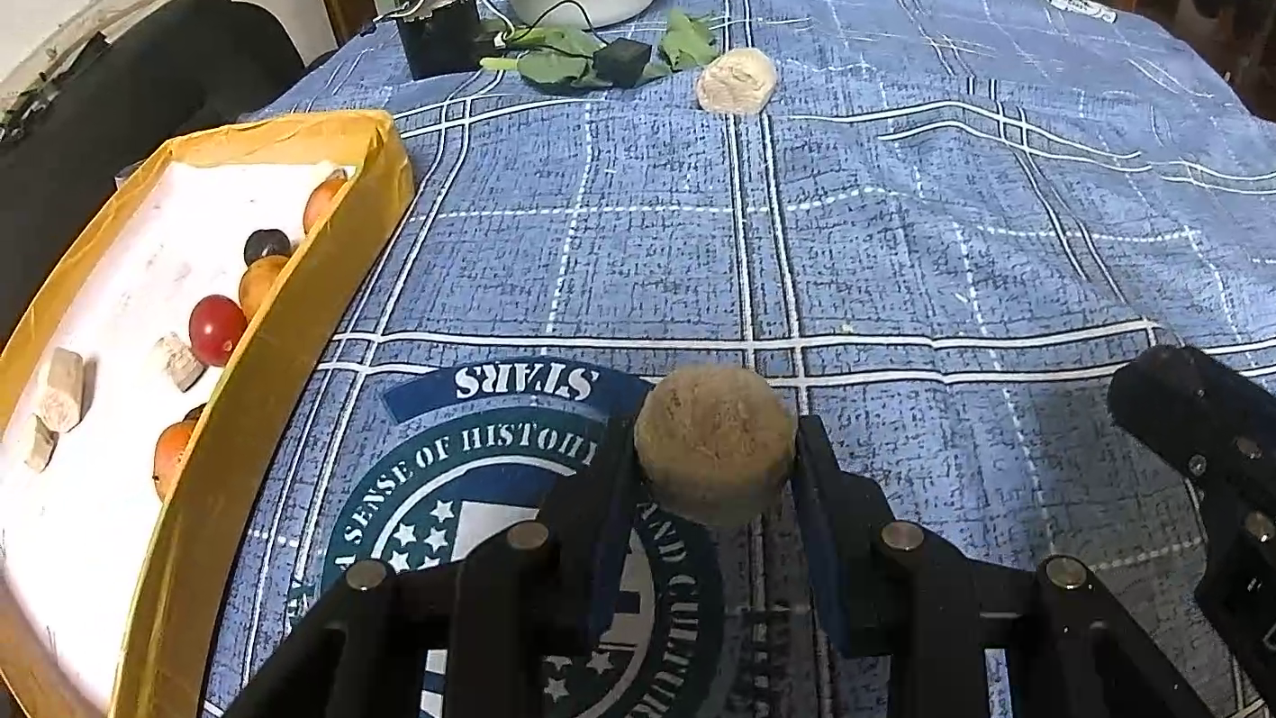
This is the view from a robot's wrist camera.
Looking through the camera, the yellow tray is about 14 cm away.
The true width of the rough tan round fruit is 3 cm.
As the crow flies, the blue checked tablecloth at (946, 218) to the yellow tray at (262, 362) is 27 cm.
